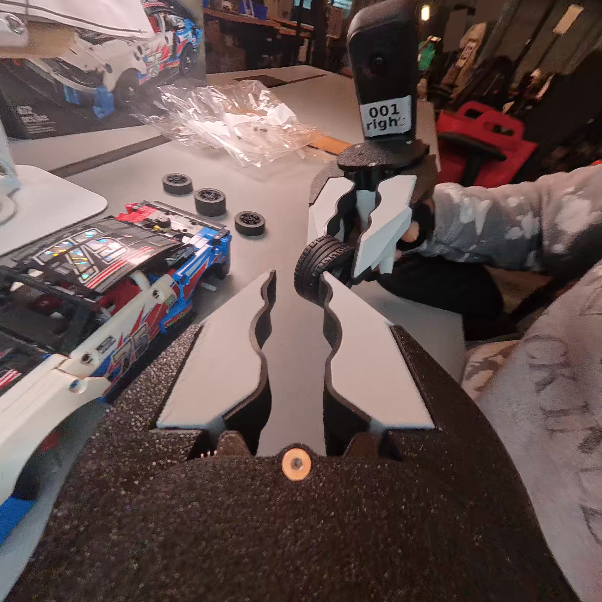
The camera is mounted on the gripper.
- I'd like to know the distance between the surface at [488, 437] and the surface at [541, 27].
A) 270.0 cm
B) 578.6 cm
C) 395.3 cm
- B
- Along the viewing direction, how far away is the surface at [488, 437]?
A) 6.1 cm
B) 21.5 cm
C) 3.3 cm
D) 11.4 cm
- A
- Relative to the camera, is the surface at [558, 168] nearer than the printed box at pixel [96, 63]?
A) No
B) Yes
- A
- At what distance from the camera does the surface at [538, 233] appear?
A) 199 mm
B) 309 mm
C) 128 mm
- B
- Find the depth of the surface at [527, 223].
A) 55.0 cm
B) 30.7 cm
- B
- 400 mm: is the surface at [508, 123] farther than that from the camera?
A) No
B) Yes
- B
